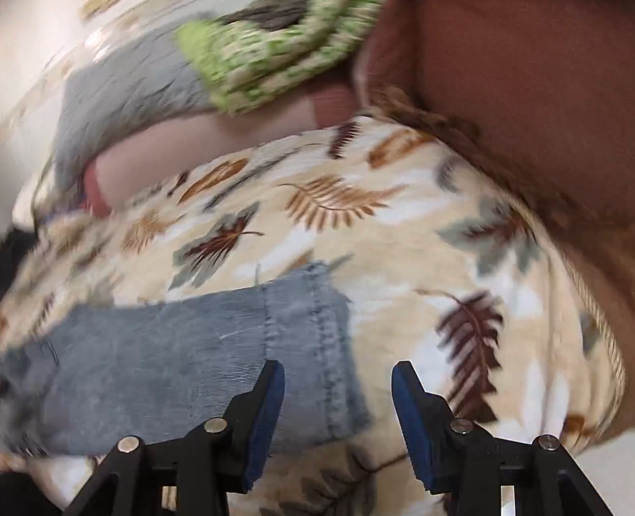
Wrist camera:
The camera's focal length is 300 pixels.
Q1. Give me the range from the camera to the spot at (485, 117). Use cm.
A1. 41.6 cm

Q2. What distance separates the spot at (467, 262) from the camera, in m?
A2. 0.270 m

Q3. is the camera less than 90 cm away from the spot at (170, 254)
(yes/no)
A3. yes

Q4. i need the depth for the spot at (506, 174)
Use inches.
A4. 13.8 in

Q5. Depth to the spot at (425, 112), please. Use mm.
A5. 514 mm

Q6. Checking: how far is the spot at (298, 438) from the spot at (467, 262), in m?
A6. 0.219 m

